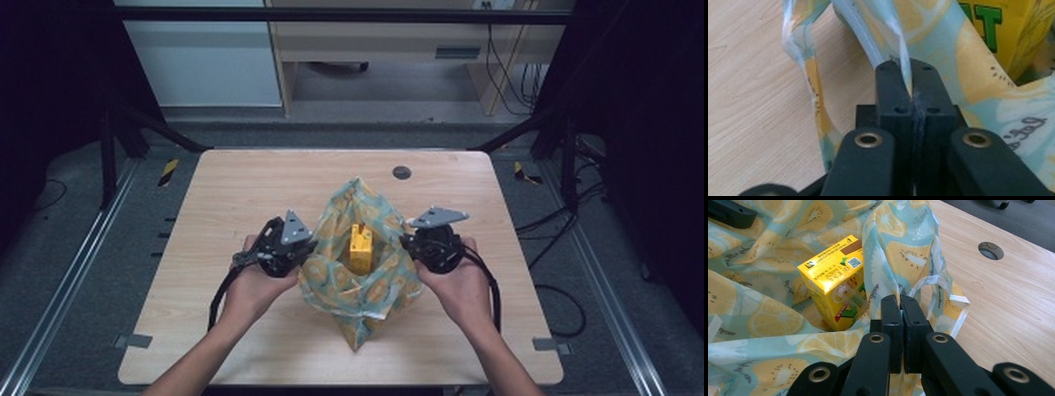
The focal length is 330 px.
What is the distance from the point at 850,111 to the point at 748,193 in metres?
0.18

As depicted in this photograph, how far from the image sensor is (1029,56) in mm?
202

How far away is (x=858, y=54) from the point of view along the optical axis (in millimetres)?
257

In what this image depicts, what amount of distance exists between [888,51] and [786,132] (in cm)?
15.6

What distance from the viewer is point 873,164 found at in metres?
0.07

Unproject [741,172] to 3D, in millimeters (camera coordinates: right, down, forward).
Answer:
(-97, 51, 230)

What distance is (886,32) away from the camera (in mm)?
98

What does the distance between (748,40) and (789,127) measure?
9.6 cm

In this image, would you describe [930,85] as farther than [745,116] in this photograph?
No

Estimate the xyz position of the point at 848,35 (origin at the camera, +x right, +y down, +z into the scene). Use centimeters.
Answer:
(-2.7, -5.1, 26.5)

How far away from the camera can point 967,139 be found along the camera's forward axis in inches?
2.94

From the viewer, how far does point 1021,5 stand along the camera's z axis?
5.51 inches

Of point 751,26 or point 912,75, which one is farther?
point 751,26

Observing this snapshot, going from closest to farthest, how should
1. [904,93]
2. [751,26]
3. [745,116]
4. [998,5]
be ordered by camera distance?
1. [904,93]
2. [998,5]
3. [745,116]
4. [751,26]

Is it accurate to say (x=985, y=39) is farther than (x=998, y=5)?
Yes

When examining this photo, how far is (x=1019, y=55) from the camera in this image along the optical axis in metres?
0.18

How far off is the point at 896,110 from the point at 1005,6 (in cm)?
9.6

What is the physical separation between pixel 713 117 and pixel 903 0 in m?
0.21

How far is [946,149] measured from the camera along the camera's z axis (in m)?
0.08

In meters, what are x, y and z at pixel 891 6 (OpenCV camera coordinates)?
(0.003, -0.027, 0.096)

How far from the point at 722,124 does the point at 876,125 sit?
20.1 cm

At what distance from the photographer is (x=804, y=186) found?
220 mm

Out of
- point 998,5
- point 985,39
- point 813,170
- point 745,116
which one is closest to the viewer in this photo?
point 998,5
